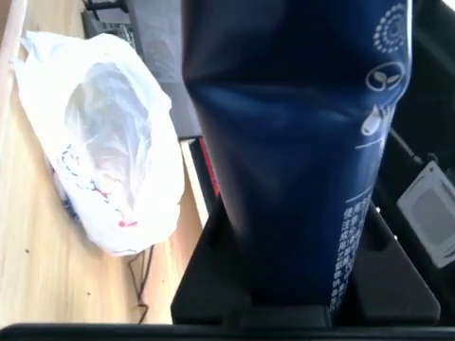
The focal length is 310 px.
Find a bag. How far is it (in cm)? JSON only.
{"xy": [96, 102], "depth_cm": 52.4}
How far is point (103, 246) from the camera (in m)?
0.411
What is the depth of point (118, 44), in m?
0.461
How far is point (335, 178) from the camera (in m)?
0.052
